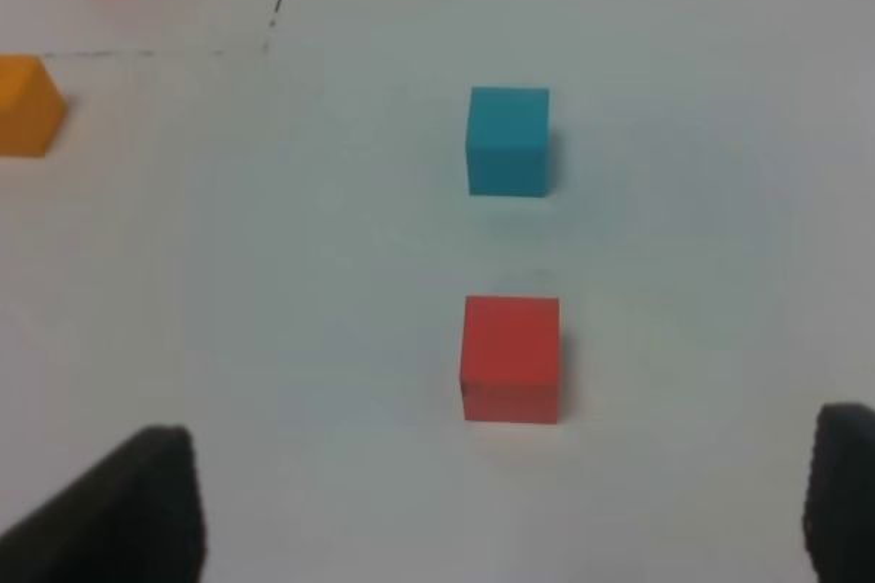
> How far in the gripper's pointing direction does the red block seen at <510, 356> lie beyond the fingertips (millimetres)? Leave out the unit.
213
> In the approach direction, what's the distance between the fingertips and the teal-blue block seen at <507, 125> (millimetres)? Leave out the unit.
325
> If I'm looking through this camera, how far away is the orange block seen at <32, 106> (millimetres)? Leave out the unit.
481
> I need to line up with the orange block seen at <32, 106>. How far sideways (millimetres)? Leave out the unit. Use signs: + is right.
-236
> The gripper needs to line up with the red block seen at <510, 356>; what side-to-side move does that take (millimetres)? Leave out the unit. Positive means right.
17
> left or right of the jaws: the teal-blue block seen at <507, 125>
right
